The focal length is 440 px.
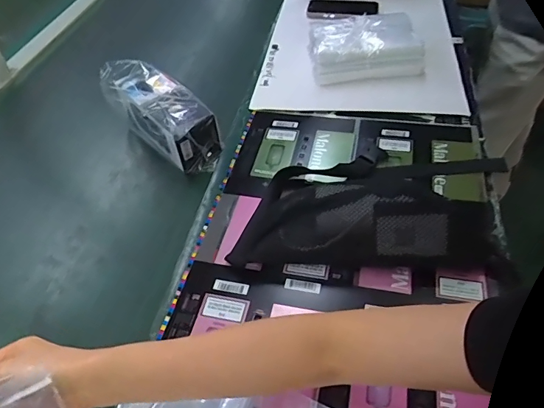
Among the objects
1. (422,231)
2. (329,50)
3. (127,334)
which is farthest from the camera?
(127,334)

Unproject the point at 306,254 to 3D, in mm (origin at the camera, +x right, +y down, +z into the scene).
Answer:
(42, 62, 538)

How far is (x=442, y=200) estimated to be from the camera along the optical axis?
55.4 cm

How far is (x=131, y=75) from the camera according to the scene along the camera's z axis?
29.49 inches

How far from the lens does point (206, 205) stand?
62.2 centimetres

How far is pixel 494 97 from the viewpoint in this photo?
1.019m

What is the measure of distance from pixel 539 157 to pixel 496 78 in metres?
0.374

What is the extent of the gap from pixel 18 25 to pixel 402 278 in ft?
5.389

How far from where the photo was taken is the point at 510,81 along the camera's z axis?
100.4 cm

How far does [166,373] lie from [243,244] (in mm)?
213

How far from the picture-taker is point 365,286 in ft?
1.690

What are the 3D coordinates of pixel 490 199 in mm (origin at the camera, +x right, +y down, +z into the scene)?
(297, -6, 590)

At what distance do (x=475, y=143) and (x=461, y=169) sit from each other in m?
0.058

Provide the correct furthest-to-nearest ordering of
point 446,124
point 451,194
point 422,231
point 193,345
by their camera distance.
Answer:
point 446,124 → point 451,194 → point 422,231 → point 193,345

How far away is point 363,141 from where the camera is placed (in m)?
0.681

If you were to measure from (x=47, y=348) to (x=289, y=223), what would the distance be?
0.298m

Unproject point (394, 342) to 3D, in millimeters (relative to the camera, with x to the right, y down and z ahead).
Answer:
(102, 116, 362)

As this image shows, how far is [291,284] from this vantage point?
20.65 inches

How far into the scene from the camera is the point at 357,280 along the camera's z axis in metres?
0.520

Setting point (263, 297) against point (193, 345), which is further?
point (263, 297)

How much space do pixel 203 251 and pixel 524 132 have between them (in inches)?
34.79

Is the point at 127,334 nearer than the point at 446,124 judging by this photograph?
No
